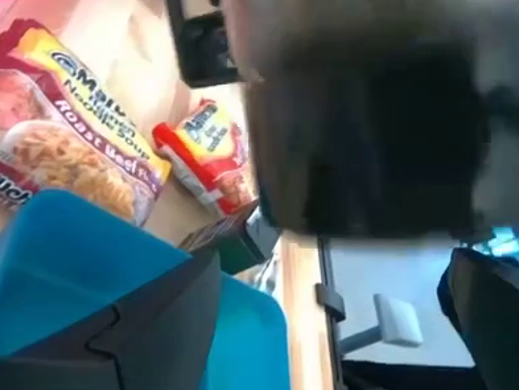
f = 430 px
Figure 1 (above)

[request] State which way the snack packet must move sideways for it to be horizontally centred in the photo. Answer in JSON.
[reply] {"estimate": "right"}
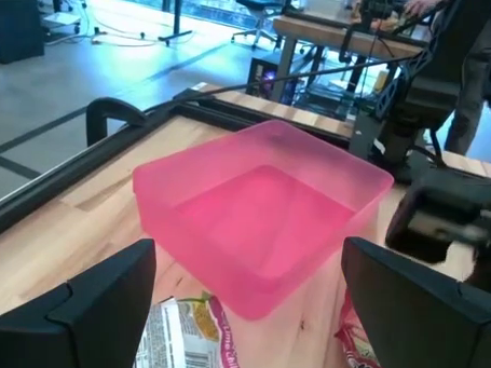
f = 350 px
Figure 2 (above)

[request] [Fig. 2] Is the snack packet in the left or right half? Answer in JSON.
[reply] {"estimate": "right"}
